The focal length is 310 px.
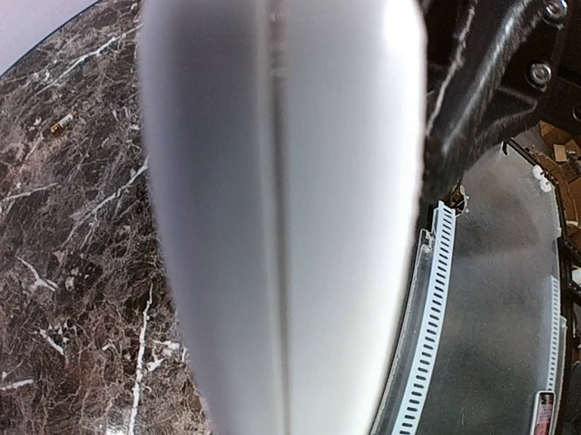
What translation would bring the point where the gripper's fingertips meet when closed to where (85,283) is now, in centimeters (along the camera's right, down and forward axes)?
(-22.0, 1.7, 19.9)

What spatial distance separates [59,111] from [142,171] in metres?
0.19

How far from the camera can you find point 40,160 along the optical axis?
0.33 metres

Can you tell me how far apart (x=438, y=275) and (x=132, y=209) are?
42.4cm

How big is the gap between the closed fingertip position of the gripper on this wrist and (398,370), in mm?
318

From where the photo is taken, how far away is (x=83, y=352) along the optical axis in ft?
0.86

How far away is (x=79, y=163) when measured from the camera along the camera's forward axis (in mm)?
343

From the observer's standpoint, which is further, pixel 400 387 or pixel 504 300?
pixel 504 300

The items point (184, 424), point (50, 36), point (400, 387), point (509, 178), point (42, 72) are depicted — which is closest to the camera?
point (184, 424)

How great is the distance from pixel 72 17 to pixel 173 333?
0.65m

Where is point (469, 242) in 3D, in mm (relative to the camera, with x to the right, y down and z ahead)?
(315, 40, 459)

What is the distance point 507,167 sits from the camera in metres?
0.59

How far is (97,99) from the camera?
387 millimetres

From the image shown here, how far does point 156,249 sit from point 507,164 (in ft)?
2.43

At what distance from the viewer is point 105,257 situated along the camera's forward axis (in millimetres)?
310

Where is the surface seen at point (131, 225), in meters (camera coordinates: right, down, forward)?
(-0.176, 0.008, 0.333)

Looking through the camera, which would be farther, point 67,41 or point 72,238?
point 67,41

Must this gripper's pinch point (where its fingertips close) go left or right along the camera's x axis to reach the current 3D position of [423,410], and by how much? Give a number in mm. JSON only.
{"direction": "right", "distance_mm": 181}

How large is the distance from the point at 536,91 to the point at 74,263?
1.299 ft

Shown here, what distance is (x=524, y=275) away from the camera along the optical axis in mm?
472

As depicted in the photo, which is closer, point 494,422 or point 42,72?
point 494,422

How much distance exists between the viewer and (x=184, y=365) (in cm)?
28.9

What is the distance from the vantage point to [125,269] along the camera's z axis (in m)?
0.31

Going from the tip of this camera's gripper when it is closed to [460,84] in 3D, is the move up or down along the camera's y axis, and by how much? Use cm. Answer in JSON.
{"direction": "up", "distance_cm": 7.4}

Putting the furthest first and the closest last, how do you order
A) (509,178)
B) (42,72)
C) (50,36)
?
(509,178)
(50,36)
(42,72)

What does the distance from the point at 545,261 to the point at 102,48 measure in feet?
3.22

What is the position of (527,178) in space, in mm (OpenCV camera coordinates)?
(613, -99, 608)
